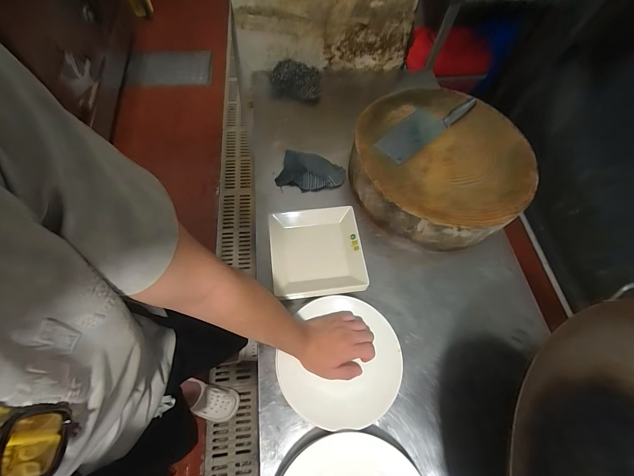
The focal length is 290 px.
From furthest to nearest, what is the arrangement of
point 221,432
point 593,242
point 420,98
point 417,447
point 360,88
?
1. point 593,242
2. point 221,432
3. point 360,88
4. point 420,98
5. point 417,447

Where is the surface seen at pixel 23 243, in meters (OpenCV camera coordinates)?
(-0.161, 0.003, 0.158)

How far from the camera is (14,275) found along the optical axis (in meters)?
0.16

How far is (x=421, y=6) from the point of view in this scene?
1.82 m

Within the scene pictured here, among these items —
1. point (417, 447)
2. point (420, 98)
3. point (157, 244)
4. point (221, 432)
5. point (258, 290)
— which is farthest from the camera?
point (221, 432)

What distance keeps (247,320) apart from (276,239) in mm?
285

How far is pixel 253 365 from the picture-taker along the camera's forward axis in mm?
1314

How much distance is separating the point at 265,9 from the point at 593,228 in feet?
5.57

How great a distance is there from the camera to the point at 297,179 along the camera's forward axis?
736mm

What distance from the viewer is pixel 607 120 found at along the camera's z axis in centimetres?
138.7

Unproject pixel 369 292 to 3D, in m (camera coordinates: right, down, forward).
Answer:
(0.110, 0.113, 0.605)

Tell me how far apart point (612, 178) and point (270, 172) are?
162.2 cm

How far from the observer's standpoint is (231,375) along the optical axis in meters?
1.29

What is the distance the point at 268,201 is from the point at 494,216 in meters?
0.50

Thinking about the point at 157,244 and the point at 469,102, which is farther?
the point at 469,102

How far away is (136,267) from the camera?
0.770 feet

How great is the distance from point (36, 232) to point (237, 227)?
1.56m

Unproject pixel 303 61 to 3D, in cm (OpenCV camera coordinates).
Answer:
(-4.4, -56.9, 93.7)

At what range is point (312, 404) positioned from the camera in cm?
50.4

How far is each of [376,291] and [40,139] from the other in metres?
0.55

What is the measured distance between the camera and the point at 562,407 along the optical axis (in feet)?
1.66

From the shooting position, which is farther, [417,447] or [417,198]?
[417,198]

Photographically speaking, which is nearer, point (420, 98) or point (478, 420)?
point (478, 420)
